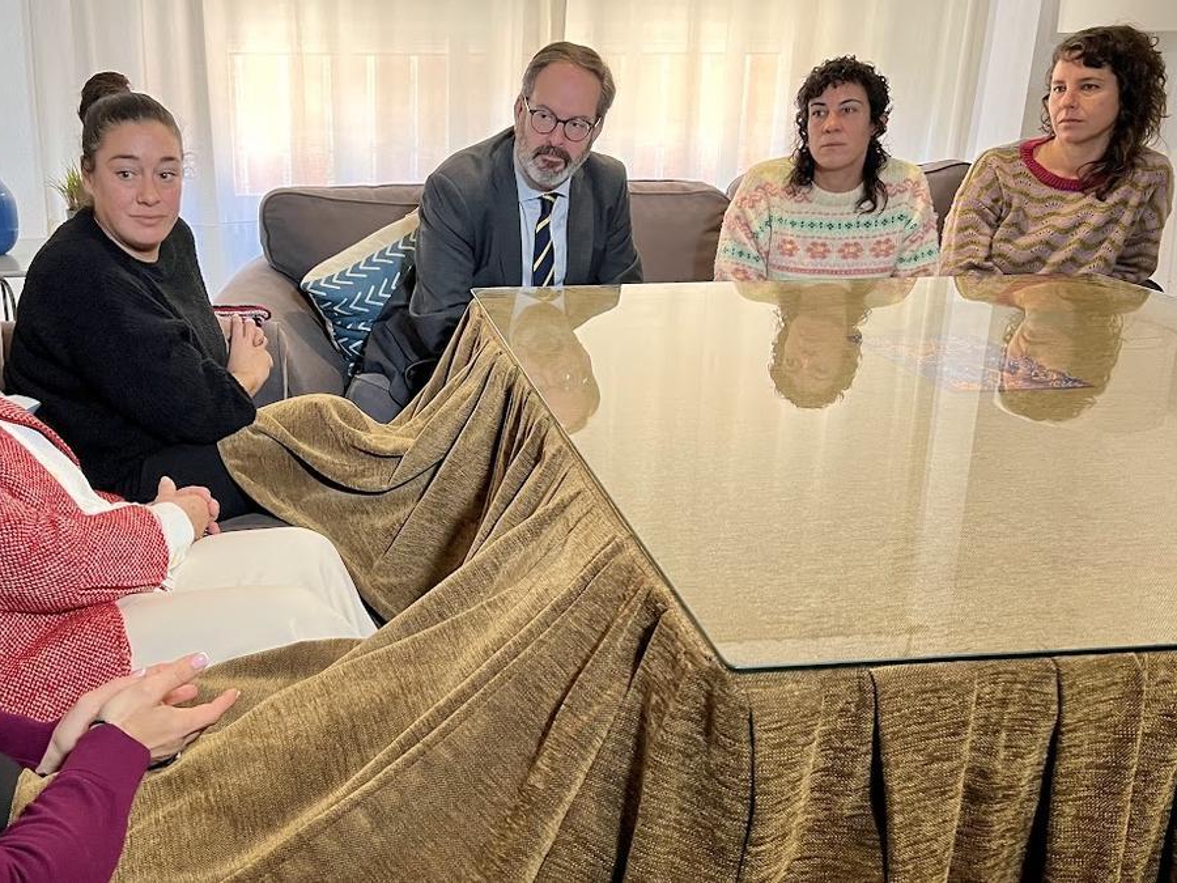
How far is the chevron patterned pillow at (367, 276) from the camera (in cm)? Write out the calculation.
Edges: (300, 288), (419, 219)
True size ≈ 32.6 cm
Size in pixels = √((419 − 300)² + (288 − 219)²) = 138 px
Focal length ≈ 1190 px
Depth = focal length × true size ÷ size in pixels = 1190 × 32.6 ÷ 138 = 281.1 cm
